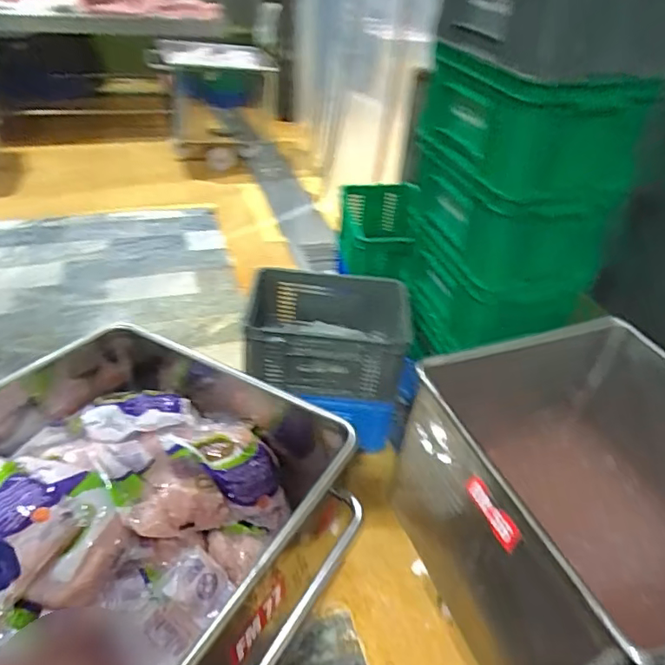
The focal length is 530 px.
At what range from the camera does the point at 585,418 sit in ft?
4.868

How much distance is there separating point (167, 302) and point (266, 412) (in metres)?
1.383

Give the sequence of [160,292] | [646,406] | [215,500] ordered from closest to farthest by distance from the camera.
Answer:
1. [215,500]
2. [646,406]
3. [160,292]

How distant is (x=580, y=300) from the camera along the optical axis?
1.450m

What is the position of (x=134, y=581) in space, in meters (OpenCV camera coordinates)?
(-0.355, 0.445, 0.950)

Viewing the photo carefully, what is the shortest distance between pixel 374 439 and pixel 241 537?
2.770 ft

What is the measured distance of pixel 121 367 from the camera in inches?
53.07

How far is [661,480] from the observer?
1322 millimetres

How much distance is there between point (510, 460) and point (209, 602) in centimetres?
91.7

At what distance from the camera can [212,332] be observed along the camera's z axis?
2.339 metres

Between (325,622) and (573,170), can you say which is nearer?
(573,170)

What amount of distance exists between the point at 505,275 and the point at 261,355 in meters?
0.768

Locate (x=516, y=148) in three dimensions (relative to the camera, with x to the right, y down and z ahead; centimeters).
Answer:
(42.2, -42.2, 122.2)

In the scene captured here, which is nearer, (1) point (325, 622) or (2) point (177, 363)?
(2) point (177, 363)

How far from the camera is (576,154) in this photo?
121.6 centimetres

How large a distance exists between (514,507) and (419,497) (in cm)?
34.5

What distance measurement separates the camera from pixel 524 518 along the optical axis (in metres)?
0.957

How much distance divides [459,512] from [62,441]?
87.1 cm

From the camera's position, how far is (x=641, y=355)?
140.3 centimetres

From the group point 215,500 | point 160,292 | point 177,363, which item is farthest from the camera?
point 160,292

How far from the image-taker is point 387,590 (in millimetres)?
1518

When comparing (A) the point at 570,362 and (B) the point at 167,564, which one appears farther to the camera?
(A) the point at 570,362

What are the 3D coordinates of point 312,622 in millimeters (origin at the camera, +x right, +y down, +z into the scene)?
(-54, 767, 1404)
